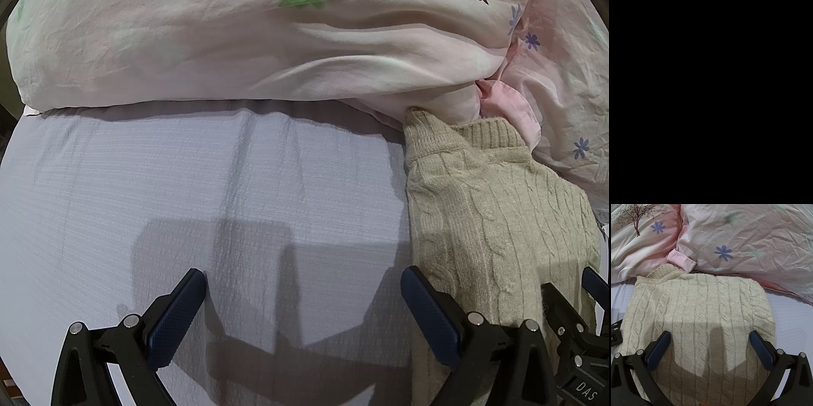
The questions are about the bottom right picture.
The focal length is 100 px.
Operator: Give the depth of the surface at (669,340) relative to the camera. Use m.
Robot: 0.100
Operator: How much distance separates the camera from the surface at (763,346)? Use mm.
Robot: 77
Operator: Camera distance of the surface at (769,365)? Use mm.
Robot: 58
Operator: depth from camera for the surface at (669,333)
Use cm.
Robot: 10.4
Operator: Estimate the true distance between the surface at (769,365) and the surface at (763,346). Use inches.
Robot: 0.9
